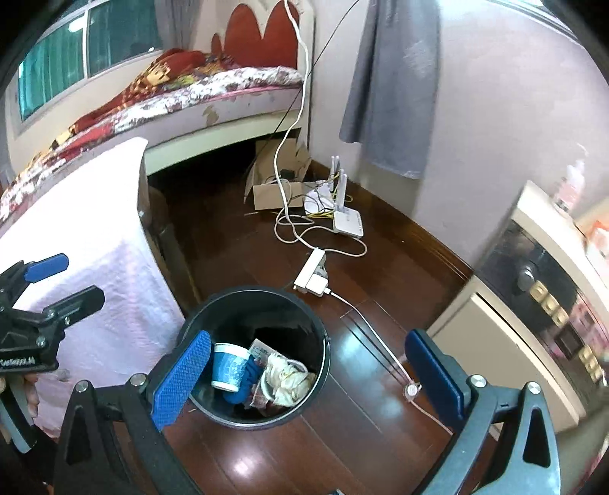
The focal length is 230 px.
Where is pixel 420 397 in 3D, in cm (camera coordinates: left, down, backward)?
(-29.1, 34.6, -47.4)

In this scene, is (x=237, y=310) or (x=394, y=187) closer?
(x=237, y=310)

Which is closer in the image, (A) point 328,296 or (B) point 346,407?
(B) point 346,407

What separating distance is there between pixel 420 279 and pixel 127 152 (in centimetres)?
94.4

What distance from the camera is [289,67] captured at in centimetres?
78.4

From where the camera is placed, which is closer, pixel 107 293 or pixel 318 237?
pixel 107 293

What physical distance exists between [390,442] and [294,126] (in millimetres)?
1212

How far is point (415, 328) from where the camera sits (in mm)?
610

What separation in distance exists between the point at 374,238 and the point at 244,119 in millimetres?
697

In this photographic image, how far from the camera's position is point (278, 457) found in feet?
1.26

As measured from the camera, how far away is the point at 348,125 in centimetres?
62.1

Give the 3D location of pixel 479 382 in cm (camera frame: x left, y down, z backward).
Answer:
(-6.4, 4.5, -6.1)

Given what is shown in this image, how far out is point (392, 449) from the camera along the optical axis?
0.39 meters

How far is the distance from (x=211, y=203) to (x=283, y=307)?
0.77 meters

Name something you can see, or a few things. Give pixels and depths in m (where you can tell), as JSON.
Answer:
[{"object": "wooden floor", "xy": [267, 457], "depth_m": 0.382}, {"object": "open cardboard box", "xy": [274, 190]}, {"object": "white cable", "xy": [376, 335]}, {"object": "white router", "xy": [346, 219], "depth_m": 0.848}, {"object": "white power strip", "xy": [310, 274], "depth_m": 0.654}]

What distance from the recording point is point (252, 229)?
0.86m

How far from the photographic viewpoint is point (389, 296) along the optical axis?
684 millimetres

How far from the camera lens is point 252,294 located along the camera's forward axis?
40.0 cm
